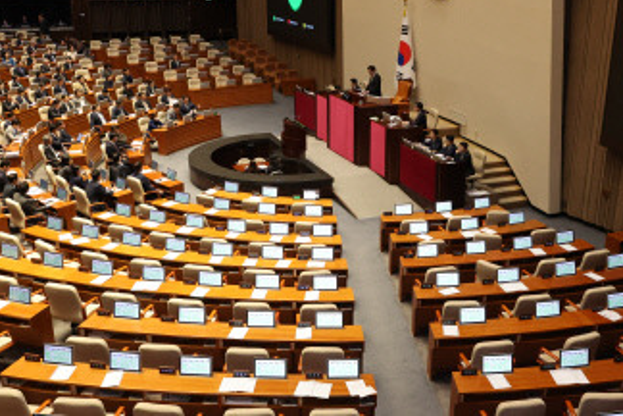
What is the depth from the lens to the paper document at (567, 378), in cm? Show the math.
Edge pixels: (552, 377), (586, 376)
True span across the view ≈ 32.3 cm
Span in pixels = √((586 - 552)² + (377 - 376)²) = 34 px
Focal length ≈ 730 px
Distance = focal length · true span / span in pixels = 730 · 32.3 / 34 = 693.5 cm
